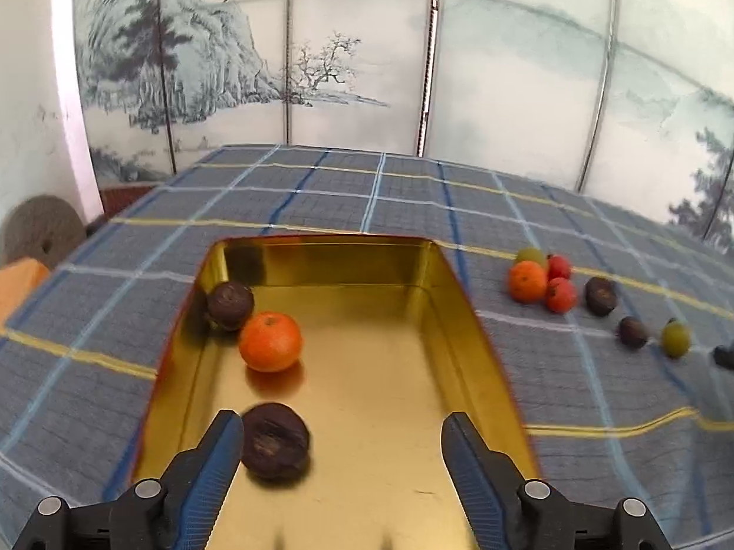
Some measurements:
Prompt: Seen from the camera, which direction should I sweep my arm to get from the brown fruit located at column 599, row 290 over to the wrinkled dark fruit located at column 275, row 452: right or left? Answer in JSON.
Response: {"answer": "left"}

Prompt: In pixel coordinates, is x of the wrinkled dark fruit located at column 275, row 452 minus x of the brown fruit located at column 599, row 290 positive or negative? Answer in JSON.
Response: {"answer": "negative"}

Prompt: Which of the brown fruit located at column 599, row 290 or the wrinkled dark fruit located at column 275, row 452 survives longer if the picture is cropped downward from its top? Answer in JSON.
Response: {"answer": "the wrinkled dark fruit"}

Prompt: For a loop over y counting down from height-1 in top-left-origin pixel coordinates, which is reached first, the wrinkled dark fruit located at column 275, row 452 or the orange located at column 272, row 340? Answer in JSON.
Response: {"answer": "the wrinkled dark fruit"}

